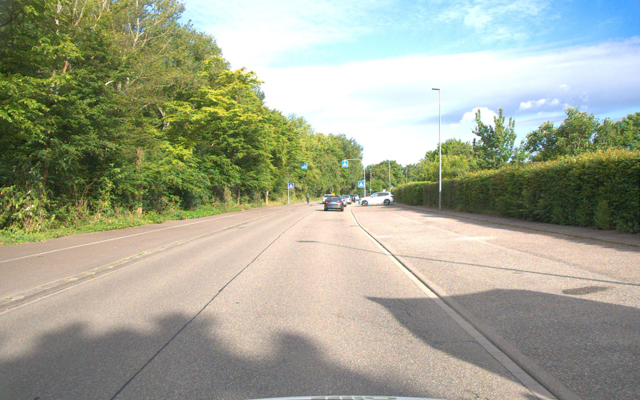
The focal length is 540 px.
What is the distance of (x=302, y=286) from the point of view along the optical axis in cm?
928

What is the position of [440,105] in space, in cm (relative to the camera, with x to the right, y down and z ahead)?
(828, -623, 3864)

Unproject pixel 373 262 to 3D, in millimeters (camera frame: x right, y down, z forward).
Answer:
(1120, 1442, 12399)

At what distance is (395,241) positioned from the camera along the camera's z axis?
17239mm

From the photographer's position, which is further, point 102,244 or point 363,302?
point 102,244

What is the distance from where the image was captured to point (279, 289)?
9.02 m

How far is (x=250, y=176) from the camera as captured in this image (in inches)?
2254

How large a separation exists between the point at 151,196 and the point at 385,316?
25.9m

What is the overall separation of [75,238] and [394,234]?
11640 millimetres

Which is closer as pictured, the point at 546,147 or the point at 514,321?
the point at 514,321

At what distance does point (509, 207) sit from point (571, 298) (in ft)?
61.7

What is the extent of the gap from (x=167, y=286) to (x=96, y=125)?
48.3 ft

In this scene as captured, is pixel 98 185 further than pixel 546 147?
Yes

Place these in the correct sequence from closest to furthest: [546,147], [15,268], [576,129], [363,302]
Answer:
[363,302] → [15,268] → [576,129] → [546,147]

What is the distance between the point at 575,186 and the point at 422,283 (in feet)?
38.0

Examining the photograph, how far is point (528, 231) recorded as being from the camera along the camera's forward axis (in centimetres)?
1773

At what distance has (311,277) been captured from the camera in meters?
10.3

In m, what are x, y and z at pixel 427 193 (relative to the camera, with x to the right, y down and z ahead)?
(9.61, -0.26, 50.81)

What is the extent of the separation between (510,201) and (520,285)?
17592mm

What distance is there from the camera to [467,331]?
20.6 feet

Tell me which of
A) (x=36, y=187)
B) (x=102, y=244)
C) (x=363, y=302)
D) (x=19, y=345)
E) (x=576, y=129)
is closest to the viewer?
(x=19, y=345)

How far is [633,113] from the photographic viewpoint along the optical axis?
116ft

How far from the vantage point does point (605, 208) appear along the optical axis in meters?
16.5
